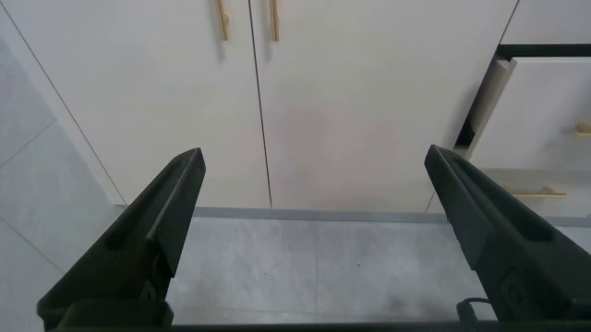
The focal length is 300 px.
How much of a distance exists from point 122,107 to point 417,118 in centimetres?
59.7

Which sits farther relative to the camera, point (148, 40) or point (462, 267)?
point (462, 267)

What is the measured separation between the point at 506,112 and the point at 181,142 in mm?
676

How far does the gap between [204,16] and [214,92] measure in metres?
0.138

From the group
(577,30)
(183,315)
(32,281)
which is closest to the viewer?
(577,30)

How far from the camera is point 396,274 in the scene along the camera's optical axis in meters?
0.784

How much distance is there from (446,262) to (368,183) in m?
0.327

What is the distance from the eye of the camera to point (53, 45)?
50.9 cm

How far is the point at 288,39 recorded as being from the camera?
0.496 meters

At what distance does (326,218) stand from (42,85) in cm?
73.9

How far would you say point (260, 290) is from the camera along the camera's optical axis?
76.1 cm

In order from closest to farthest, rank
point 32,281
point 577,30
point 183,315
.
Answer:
point 577,30 < point 32,281 < point 183,315

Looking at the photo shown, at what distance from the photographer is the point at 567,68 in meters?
0.519

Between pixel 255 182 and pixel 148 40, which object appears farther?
pixel 255 182

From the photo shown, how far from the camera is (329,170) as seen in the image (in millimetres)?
706

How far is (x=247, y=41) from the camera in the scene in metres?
0.501

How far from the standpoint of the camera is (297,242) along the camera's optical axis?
2.817 feet

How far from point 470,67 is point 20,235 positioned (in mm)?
882

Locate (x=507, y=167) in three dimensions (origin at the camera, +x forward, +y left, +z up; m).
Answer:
(0.683, -0.493, 0.007)

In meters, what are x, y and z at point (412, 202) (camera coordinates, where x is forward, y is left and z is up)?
(0.779, -0.307, -0.084)

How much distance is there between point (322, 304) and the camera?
2.404 feet

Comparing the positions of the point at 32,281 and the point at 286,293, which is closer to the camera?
the point at 32,281

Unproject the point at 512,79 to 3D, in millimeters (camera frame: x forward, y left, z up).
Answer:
(532, -396, 165)
